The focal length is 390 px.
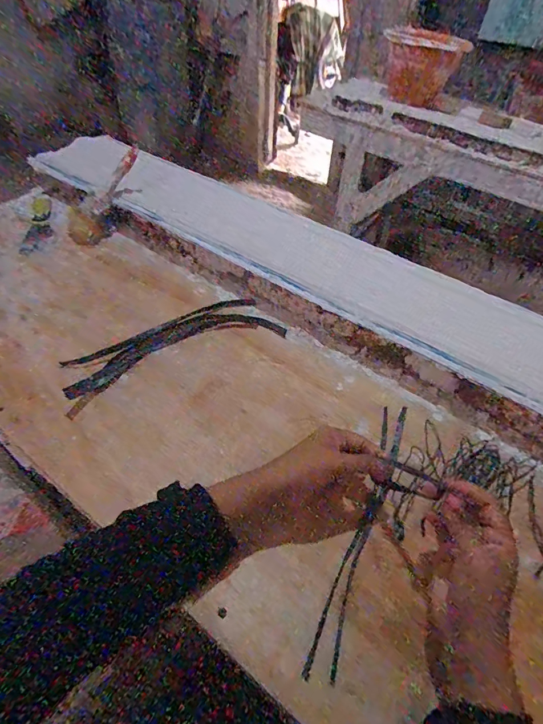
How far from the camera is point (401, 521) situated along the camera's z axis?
16.19 inches

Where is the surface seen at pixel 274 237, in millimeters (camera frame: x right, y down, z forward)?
(5, -240, 752)

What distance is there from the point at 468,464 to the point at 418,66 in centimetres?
119.7

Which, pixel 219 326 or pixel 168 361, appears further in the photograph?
pixel 219 326

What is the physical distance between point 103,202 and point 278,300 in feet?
1.197

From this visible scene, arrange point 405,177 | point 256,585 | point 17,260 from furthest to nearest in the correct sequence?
point 405,177
point 17,260
point 256,585

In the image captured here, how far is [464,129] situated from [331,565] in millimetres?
1311

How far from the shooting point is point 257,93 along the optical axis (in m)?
2.093

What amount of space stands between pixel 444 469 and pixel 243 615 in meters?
0.268

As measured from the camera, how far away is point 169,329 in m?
0.557

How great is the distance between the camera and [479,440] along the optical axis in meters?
0.482

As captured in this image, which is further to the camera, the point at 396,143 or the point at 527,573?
the point at 396,143

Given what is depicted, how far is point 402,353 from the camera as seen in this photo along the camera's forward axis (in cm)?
53.9

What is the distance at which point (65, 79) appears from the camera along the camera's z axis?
0.698m

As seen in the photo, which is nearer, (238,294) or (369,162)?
(238,294)

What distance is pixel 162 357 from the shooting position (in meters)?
0.524

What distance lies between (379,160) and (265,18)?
129.8 cm

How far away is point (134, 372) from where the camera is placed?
0.500 metres

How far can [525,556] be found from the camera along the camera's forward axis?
40.3 cm

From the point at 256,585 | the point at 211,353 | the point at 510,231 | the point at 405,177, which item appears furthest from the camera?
the point at 405,177

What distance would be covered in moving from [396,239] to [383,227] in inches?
2.56

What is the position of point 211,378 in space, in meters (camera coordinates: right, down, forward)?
(-0.078, 0.022, 0.512)

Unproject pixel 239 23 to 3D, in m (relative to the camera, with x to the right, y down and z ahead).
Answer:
(-0.152, -1.595, 1.839)
